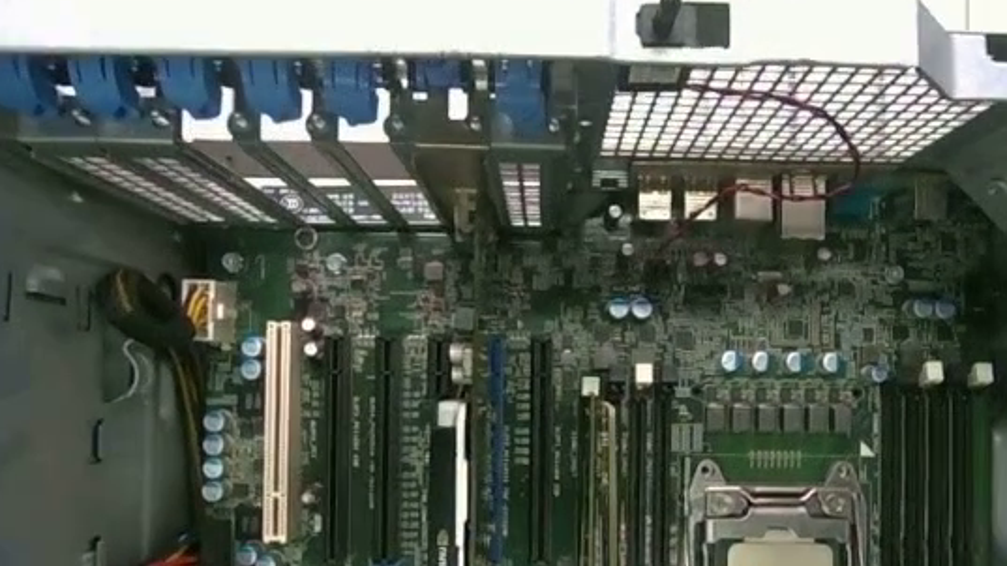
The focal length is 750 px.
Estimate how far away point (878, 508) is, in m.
0.305
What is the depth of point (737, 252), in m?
0.305
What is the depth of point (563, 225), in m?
0.293
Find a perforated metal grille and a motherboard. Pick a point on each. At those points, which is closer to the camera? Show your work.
Perforated metal grille: at (893, 111), depth ≈ 22.0 cm
Motherboard: at (706, 430), depth ≈ 30.3 cm
Depths: 22.0 < 30.3
Closer: perforated metal grille
